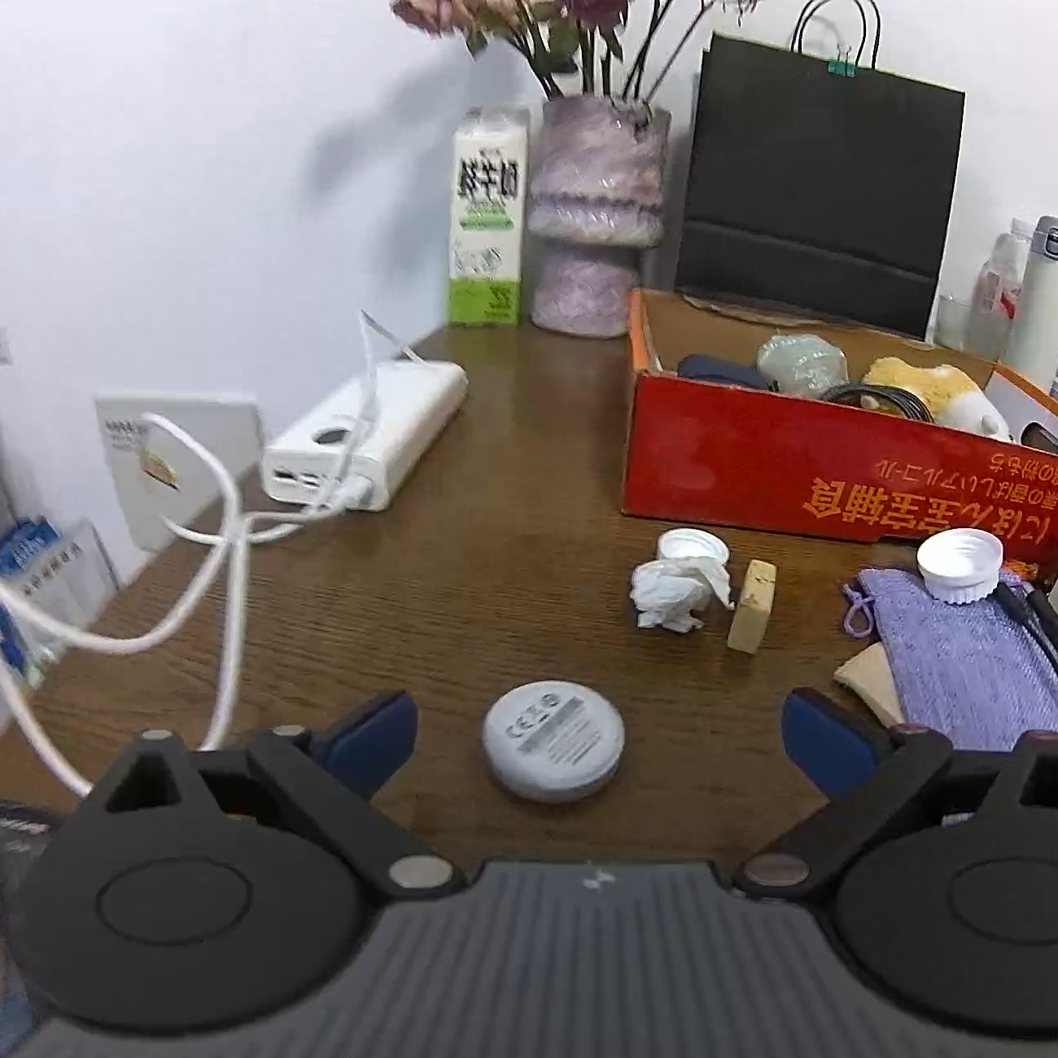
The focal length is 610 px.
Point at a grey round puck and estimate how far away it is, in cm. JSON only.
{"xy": [553, 741], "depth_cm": 16.5}
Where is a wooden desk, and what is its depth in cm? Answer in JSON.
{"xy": [486, 529], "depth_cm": 26.9}
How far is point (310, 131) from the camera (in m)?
0.556
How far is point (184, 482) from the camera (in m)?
0.854
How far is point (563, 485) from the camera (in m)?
0.309
